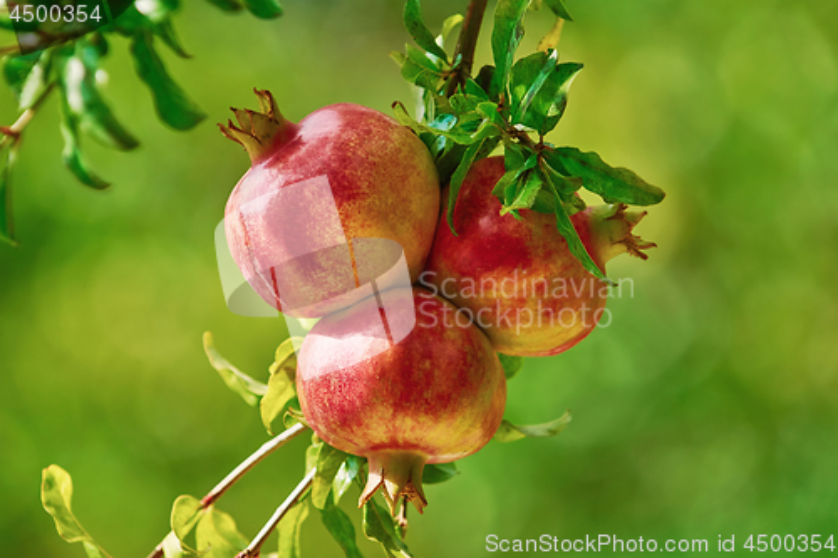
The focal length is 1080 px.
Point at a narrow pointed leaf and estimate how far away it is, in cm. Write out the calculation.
Position in the image: (572, 233)
Endpoints: (543, 175), (602, 279)
Apparent span = √((602 − 543)² + (279 − 175)²) = 120 px
Physical span ≈ 4.6 cm
Distance from the camera = focal length × physical span / apparent span = 1080 × 4.6 / 120 = 41.4 cm
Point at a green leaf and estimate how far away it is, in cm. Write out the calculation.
Position in the image: (604, 178)
Endpoints: (547, 151), (659, 201)
Apparent span = √((659 − 547)² + (201 − 151)²) = 123 px
Physical span ≈ 4.9 cm
Distance from the camera = focal length × physical span / apparent span = 1080 × 4.9 / 123 = 43.0 cm
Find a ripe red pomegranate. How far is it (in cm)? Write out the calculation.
Position in the image: (525, 267)
Endpoints: (434, 243), (607, 289)
Apparent span = √((607 − 434)² + (289 − 243)²) = 179 px
Physical span ≈ 7.5 cm
Distance from the camera = focal length × physical span / apparent span = 1080 × 7.5 / 179 = 45.3 cm
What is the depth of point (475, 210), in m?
0.452
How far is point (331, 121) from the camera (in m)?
0.439
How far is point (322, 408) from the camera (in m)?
0.435
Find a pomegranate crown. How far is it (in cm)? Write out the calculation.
Position in the image: (257, 126)
Endpoints: (240, 144), (275, 99)
Apparent span = √((275 − 240)² + (144 − 99)²) = 57 px
Physical span ≈ 2.3 cm
Distance from the camera = focal length × physical span / apparent span = 1080 × 2.3 / 57 = 43.6 cm
